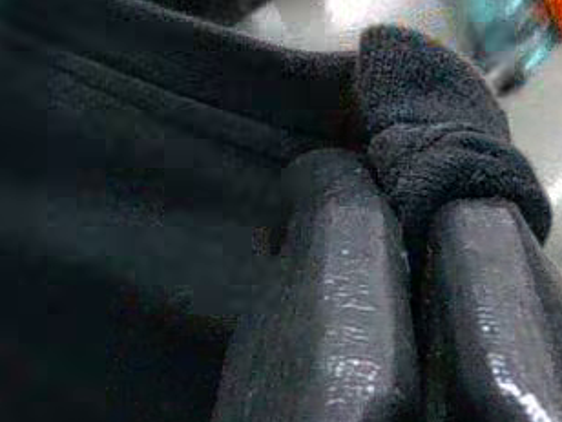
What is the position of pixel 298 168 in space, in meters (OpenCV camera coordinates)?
(0.002, -0.005, 0.086)

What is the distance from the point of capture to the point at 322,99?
9.8cm

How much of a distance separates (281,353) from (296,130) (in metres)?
0.047

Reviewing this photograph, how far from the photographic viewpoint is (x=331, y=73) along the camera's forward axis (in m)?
0.097

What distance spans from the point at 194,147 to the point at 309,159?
29 millimetres

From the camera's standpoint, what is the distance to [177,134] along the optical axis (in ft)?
0.367

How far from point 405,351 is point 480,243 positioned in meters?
0.014

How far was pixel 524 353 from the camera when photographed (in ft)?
0.197

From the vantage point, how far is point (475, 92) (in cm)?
9.0

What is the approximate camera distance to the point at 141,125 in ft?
0.374

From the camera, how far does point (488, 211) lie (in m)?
0.075

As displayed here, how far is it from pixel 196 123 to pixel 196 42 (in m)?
0.012

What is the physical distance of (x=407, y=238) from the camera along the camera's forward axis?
77 millimetres

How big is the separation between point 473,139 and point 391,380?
0.108 feet

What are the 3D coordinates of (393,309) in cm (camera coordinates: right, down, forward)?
(1.0, 0.8, 6.4)

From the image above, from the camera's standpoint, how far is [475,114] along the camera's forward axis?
87 mm

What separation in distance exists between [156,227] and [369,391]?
0.210 feet

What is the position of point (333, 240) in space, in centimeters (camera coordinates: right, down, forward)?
(0.5, 0.3, 7.0)
